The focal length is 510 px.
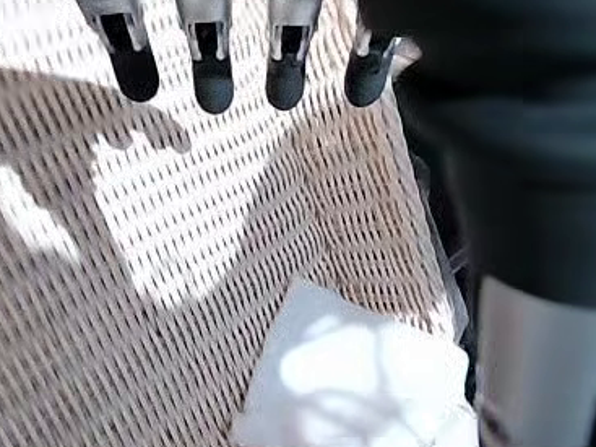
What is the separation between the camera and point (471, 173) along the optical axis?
6.5 centimetres

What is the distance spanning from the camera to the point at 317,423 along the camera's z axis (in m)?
0.303

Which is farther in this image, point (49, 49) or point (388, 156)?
point (388, 156)

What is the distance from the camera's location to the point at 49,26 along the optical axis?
0.732 feet

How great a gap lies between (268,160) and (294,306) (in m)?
0.093

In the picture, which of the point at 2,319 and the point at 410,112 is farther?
the point at 2,319

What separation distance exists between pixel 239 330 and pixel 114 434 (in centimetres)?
8.9

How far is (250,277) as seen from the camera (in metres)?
0.299

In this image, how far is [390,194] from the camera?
1.018 ft

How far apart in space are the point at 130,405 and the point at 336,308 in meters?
0.154

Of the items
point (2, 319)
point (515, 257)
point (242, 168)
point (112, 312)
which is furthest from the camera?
point (242, 168)

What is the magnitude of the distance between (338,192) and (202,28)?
194 mm

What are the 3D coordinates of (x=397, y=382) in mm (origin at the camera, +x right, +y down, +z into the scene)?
(60, 99, 324)

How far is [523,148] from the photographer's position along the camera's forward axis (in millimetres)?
59

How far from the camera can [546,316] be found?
0.224 ft

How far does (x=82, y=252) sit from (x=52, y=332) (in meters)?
0.039

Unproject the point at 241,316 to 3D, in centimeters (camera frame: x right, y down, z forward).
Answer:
(-3.3, 5.4, 29.4)

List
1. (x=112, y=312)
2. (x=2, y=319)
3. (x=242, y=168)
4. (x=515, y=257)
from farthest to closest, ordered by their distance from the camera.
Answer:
1. (x=242, y=168)
2. (x=112, y=312)
3. (x=2, y=319)
4. (x=515, y=257)

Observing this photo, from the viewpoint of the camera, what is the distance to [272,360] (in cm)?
30.8

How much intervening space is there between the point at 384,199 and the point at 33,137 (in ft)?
0.645

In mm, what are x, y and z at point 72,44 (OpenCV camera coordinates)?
(-106, -85, 230)

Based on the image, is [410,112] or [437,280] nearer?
[410,112]

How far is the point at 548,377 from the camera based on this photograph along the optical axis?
73mm
